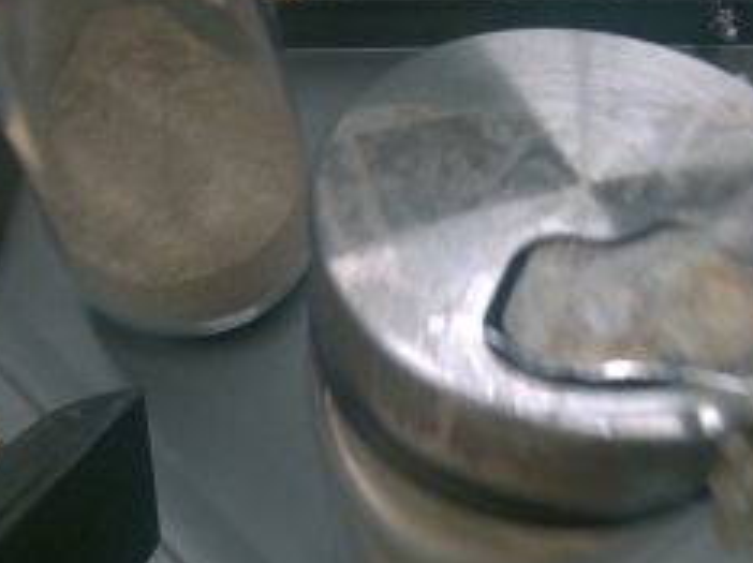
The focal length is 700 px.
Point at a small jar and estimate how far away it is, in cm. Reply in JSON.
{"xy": [133, 65], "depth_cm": 12.1}
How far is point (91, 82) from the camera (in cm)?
12.2
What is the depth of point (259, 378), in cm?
17.2
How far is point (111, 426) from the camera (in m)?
0.082
